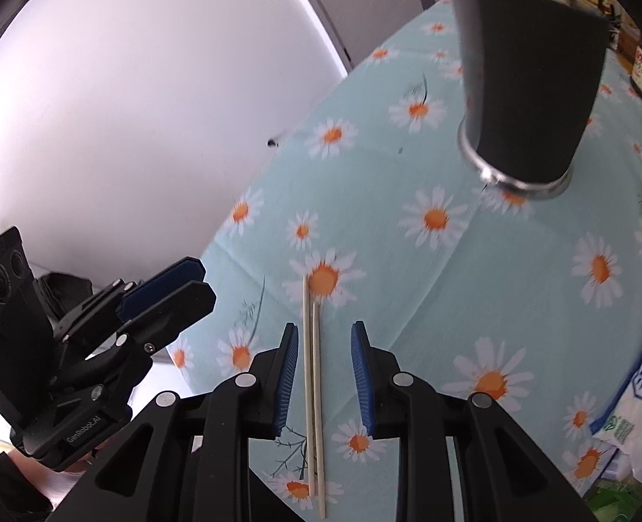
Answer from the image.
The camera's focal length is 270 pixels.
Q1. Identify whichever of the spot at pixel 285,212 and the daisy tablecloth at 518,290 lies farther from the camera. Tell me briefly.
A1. Farther: the spot at pixel 285,212

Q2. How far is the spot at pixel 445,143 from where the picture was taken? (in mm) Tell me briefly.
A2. 209 millimetres, roughly.

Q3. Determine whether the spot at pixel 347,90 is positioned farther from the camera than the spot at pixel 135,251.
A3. No.

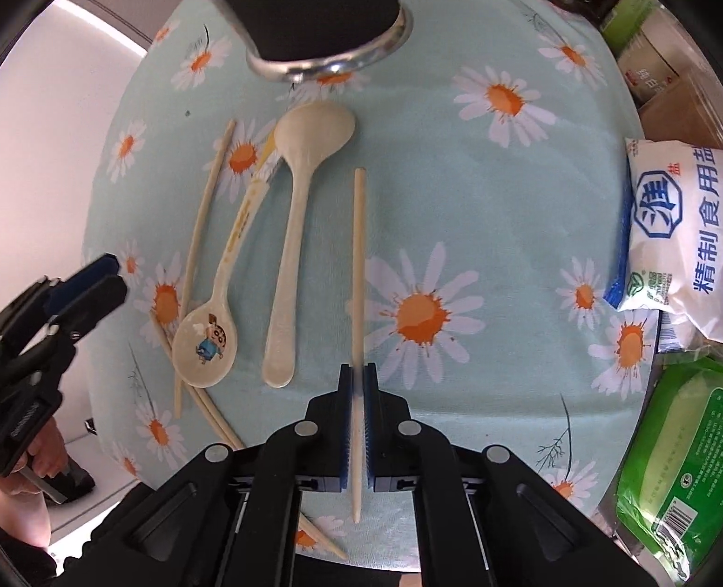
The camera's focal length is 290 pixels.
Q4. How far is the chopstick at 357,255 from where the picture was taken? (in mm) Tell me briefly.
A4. 133 millimetres, roughly.

